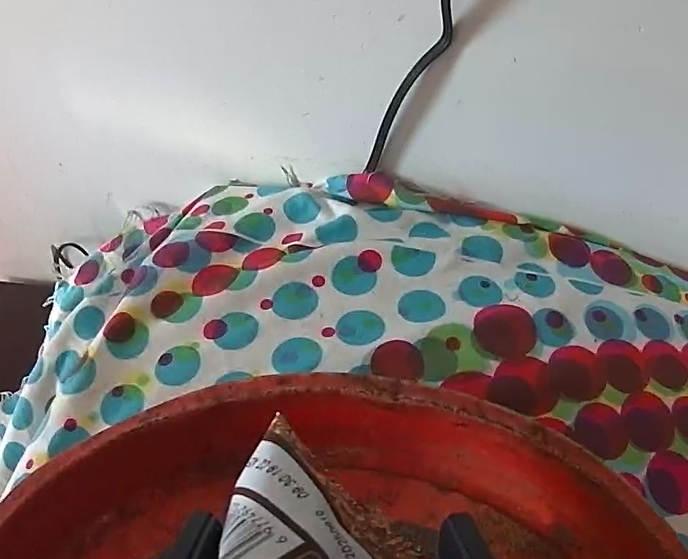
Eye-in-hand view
Estimate how far from the lens the red tray at [495, 430] is. In m, please. -> approximately 0.170 m
